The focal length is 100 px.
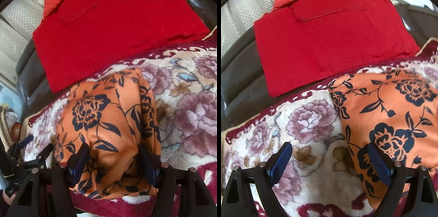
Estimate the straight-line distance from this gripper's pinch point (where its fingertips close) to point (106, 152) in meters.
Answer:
0.02

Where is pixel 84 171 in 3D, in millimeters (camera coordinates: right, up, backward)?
(-31, -79, -111)

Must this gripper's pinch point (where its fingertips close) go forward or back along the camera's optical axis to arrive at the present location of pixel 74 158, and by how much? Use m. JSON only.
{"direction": "back", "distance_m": 0.043}

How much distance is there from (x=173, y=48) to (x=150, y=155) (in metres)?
0.35

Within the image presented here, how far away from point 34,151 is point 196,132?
633mm

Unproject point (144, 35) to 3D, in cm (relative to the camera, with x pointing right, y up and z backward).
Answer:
(13.5, 28.7, -30.4)

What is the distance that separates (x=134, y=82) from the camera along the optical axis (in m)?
0.16

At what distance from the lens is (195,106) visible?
0.454 ft

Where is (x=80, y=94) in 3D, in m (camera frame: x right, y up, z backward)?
(-0.072, 0.036, -0.254)

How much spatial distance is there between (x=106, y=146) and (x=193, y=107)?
166 mm

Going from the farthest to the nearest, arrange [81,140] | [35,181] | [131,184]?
[81,140] > [131,184] > [35,181]

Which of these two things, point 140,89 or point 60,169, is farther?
point 140,89

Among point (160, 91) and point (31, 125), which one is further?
point (31, 125)

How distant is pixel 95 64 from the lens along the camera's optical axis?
0.42 m

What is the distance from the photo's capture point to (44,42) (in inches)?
17.02

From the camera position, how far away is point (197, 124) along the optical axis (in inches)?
4.82

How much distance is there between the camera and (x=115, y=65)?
1.060 feet

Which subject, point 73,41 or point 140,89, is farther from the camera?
point 73,41

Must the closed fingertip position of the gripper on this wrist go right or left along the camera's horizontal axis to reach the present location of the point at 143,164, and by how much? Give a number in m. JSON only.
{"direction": "right", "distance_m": 0.028}

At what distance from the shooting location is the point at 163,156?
0.13 m

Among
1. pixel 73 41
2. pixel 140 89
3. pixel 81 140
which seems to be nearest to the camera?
pixel 81 140

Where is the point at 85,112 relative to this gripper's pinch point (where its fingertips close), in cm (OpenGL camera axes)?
(-4.2, 4.1, -3.5)

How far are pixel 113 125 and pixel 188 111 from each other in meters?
0.14

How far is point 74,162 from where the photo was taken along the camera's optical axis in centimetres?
7.7

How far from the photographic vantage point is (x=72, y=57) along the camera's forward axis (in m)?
0.44

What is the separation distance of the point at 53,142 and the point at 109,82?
11.64 inches

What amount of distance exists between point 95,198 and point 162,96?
0.21 metres
